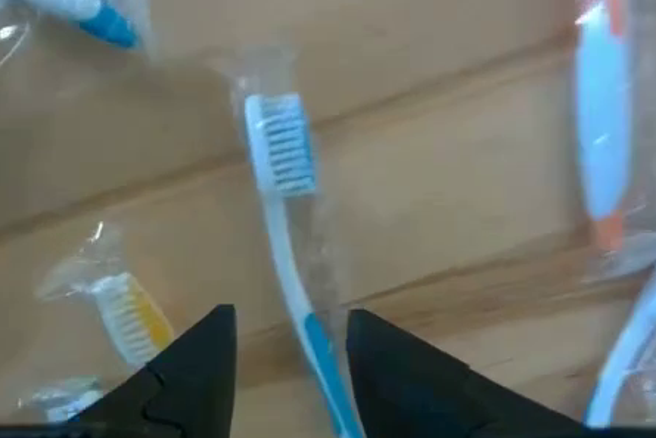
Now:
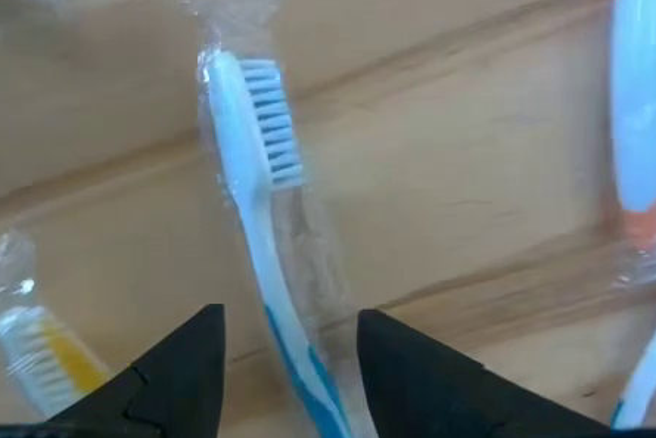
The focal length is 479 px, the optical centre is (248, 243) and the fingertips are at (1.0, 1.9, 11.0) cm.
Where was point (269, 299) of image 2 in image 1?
[285, 284]
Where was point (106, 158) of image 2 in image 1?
[175, 168]
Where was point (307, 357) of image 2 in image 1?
[316, 336]
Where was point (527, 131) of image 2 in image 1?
[506, 154]
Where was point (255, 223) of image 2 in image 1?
[275, 222]
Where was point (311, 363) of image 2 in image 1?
[319, 342]
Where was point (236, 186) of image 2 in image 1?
[263, 193]
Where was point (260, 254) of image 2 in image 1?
[278, 247]
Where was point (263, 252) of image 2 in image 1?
[280, 246]
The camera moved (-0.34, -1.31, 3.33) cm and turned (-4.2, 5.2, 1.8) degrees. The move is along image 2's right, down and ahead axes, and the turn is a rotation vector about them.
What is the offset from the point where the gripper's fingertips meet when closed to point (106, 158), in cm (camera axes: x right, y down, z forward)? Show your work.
Same point in image 1: (175, 168)
Lens distortion: small
Without the rotation = (175, 168) rotated by (4.2, -5.2, -1.8) degrees = (125, 133)
Parallax in y = 133 - 158 = -25 px
Pixels from centre = 133 - 243 = -110 px
Depth = (focal length * move down - pixels from centre * move ahead) / parallax = (479 * (-1.31) - (-110) * 3.33) / (-25) = (-627.49 - (-366.3)) / (-25) = -261.19 / (-25) = 10.4 cm
Right of the camera = (x - centre x) * depth / focal length = (106 - 248) * 10.4 / 479 = -3.1 cm
Down from the camera = (y - centre y) * depth / focal length = (158 - 243) * 10.4 / 479 = -1.8 cm
From the fingertips = (right, down, depth) - fingertips = (-3.1, -1.8, 10.4) - (1.0, 1.9, 11.0) = (-4.1, -3.7, -0.6) cm
Would the fingertips close on that exact spot? no
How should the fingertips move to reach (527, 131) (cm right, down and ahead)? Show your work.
Same point in image 1: (506, 154)
Lens distortion: small
Without the rotation = (506, 154) rotated by (4.2, -5.2, -1.8) degrees = (453, 115)
Parallax in x = 453 - 527 = -74 px
Pixels from centre = 453 - 248 = 205 px
Depth = (focal length * move right - pixels from centre * move ahead) / parallax = (479 * (-0.34) - 205 * 3.33) / (-74) = (-162.86 - 682.65) / (-74) = -845.51 / (-74) = 11.4 cm
Right of the camera = (x - centre x) * depth / focal length = (527 - 248) * 11.4 / 479 = 6.6 cm
Down from the camera = (y - centre y) * depth / focal length = (131 - 243) * 11.4 / 479 = -2.7 cm
From the fingertips = (right, down, depth) - fingertips = (6.6, -2.7, 11.4) - (1.0, 1.9, 11.0) = (5.6, -4.6, 0.4) cm
Would the fingertips close on that exact spot? no
